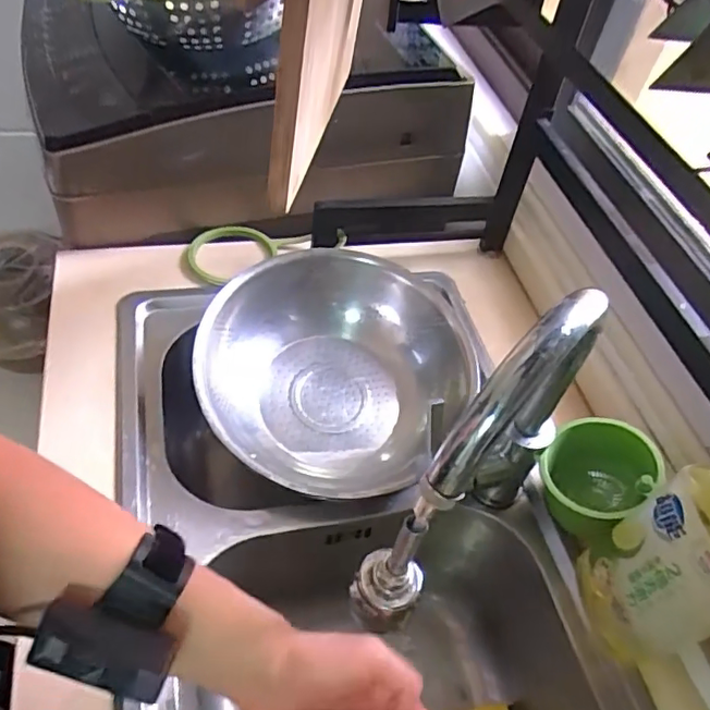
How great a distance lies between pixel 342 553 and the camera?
2.043 feet

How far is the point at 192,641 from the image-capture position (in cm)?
36.4

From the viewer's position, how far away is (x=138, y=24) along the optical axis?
2.472 feet

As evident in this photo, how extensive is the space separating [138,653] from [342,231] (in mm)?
577

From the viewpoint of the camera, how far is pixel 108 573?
0.350 meters

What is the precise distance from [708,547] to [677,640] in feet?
0.378

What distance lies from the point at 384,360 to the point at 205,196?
31.3 centimetres

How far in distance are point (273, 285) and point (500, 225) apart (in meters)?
0.332

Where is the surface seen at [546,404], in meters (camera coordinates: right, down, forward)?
(0.159, 0.041, 0.514)

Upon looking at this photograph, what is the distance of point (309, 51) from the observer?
402mm

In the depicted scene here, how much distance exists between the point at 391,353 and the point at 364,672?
0.407 m

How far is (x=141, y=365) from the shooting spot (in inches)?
27.06

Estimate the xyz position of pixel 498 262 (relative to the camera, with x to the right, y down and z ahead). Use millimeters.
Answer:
(206, -132, 890)

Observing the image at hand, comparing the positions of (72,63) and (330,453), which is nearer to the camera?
(330,453)

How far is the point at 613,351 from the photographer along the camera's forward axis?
71.9 centimetres

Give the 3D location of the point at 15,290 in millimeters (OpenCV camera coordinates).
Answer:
(-741, -141, 1350)

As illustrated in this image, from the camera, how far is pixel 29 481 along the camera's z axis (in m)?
0.336

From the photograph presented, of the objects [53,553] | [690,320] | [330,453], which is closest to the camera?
[53,553]

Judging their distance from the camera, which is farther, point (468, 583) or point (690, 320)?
point (468, 583)

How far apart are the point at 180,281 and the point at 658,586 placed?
0.595 meters

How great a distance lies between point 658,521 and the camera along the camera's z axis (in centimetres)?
46.5

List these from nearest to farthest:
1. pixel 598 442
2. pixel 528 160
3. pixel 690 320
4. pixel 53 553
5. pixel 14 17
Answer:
pixel 53 553 < pixel 690 320 < pixel 598 442 < pixel 528 160 < pixel 14 17

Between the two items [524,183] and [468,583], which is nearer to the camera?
[468,583]
